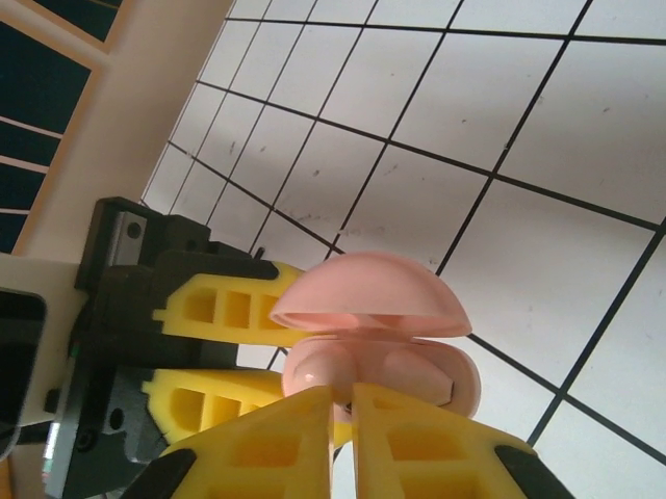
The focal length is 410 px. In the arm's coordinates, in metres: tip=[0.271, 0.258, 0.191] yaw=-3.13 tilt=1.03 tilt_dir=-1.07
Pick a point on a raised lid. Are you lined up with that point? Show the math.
Raised lid: at (369, 296)
Where the gripper would land if lowered straight down: (544, 413)
Gap right in the image ≈ 0.012 m (as if seen from straight overhead; perspective puts the point's pixel left of the landing spot)
Gap up in the image ≈ 0.022 m
Image right, in the arm's axes = (cos(yaw), sin(yaw)) = (cos(-3.13), sin(-3.13)) = (-1.000, -0.012)
Image up, in the arm's axes = (-sin(yaw), cos(yaw)) = (0.012, -1.000)
Move = gap right · image right + gap up · image up = 0.012 · (-1.000, -0.012) + 0.022 · (0.012, -1.000) = (-0.012, -0.022) m
Goal = tip + move = (0.271, 0.258) + (-0.012, -0.022) = (0.259, 0.236) m
Length of the move = √((-0.012)² + (-0.022)²) = 0.025 m
Lined up (within 0.02 m)? 0.025 ≥ 0.02, so no
